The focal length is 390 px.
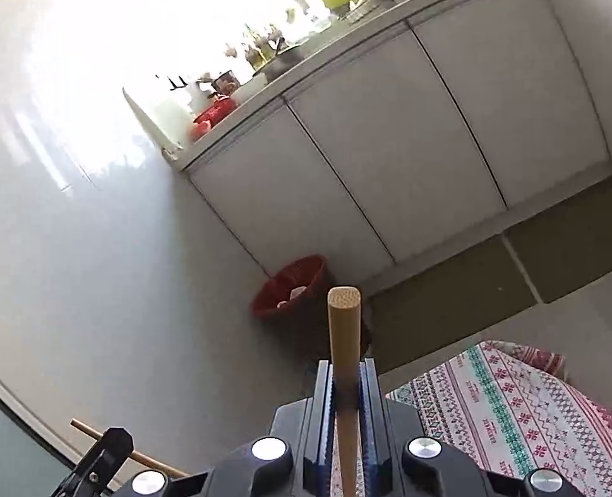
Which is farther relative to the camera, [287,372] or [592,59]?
[287,372]

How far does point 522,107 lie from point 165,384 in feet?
3.832

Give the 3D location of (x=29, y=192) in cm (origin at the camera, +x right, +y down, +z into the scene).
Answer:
(-59.6, -13.0, 67.4)

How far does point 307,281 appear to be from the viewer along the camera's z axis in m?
1.227

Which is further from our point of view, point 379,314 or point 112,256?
point 379,314

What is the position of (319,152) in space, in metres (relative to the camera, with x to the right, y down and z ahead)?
(0.037, -0.280, 1.113)

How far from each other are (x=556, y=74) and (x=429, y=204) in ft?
1.867

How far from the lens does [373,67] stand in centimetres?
96.6

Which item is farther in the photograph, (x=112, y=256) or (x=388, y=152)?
(x=388, y=152)

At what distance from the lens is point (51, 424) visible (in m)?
0.423

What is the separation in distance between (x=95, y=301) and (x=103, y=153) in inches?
16.93

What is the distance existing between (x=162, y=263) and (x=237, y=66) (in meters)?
1.044

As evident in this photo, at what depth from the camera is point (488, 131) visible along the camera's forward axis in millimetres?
994

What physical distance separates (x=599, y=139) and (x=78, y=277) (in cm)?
144.4

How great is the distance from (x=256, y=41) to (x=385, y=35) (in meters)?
0.803

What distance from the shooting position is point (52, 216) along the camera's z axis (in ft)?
2.333

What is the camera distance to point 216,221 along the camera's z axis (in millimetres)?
1251

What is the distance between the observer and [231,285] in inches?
45.34

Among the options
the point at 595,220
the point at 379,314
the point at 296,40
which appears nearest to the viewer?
the point at 595,220

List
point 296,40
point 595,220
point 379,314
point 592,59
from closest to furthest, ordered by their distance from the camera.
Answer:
1. point 592,59
2. point 595,220
3. point 379,314
4. point 296,40

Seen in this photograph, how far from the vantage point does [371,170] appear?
1.116 metres

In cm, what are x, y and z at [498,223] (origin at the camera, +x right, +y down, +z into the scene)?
(61.3, -8.7, 114.0)

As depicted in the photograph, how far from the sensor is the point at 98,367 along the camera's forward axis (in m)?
0.654
